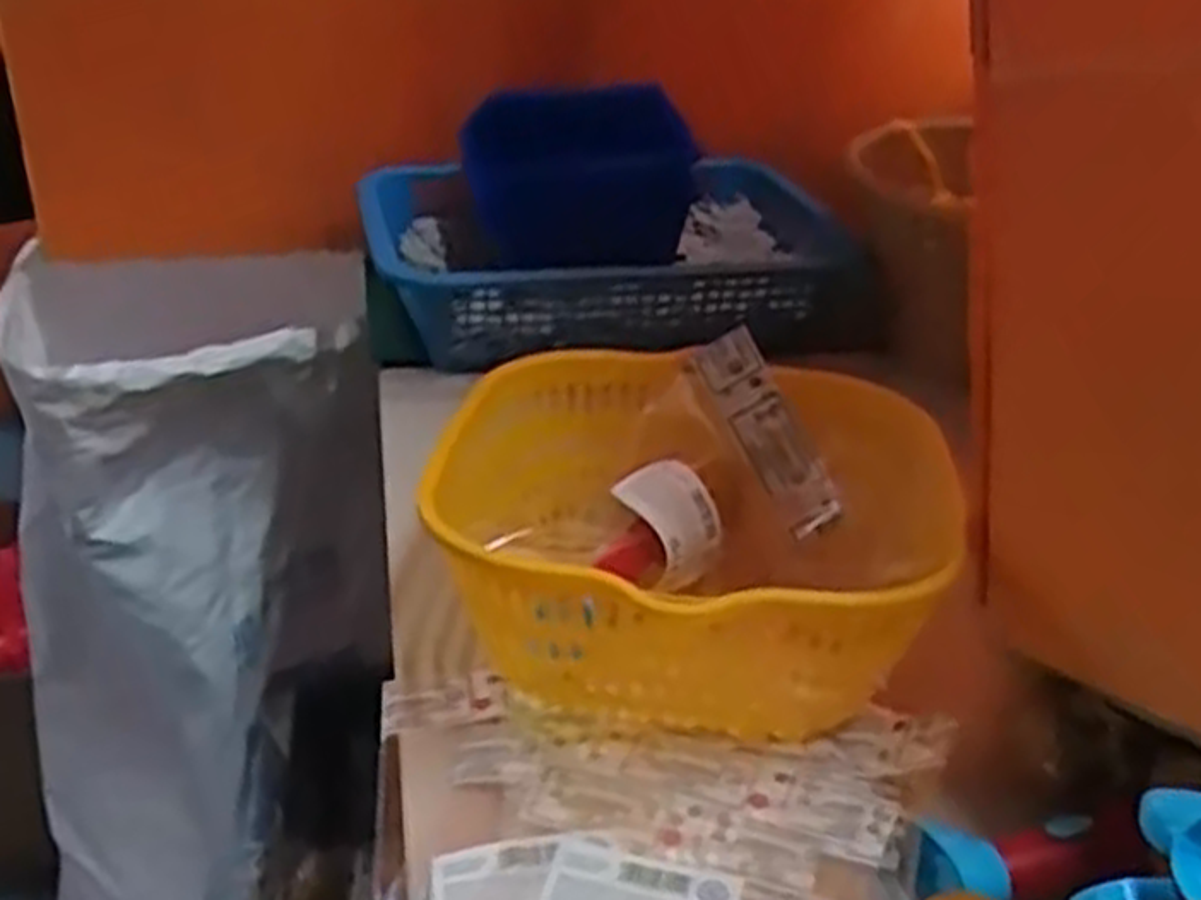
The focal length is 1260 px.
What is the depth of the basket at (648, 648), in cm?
49.7
